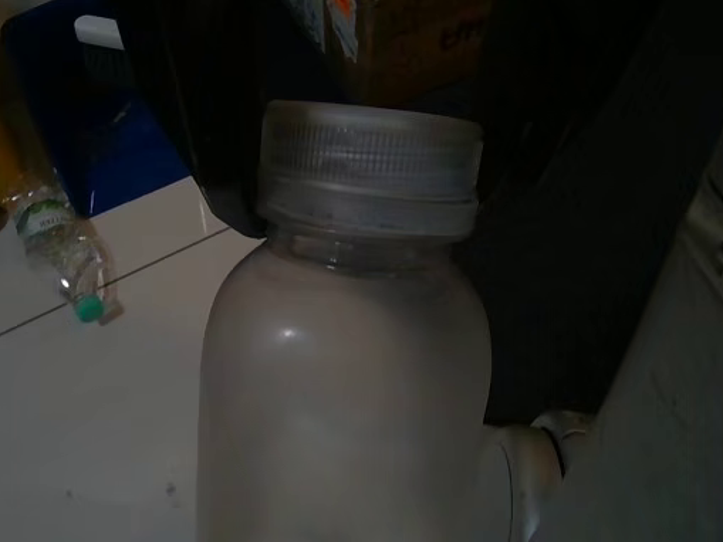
Work out which of the teal cap at pixel column 90, row 308 and the white cap at pixel column 358, row 170 is closer to the camera.
[A] the teal cap
[B] the white cap
B

how long the white cap at pixel column 358, row 170 in real life
[A] 0.7 inches
[B] 1.2 inches
B

Teleop here, how wide is the bottle at pixel column 61, row 251 so I can set the jaws?
[A] 11.3 inches
[B] 2.5 inches
[C] 5.3 inches
[D] 1.2 inches
B

Distance of the white cap at pixel column 358, row 170 relative to the bottle at pixel column 61, row 251?
[A] 22.6 inches
[B] 13.6 inches
A

How wide is the white cap at pixel column 358, row 170, for grasping purposes, in inches?
0.7 inches.

